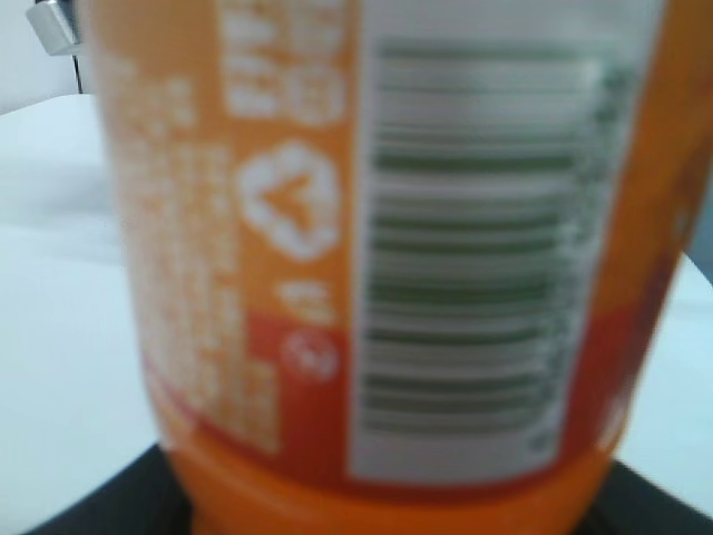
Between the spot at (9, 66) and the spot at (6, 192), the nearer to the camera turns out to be the spot at (6, 192).
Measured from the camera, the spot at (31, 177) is three hundred ninety-nine millimetres away.
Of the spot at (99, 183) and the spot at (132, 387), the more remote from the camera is the spot at (99, 183).
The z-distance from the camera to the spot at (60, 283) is two hundred eighty millimetres.
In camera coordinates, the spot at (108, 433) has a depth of one hundred ninety-seven millimetres.
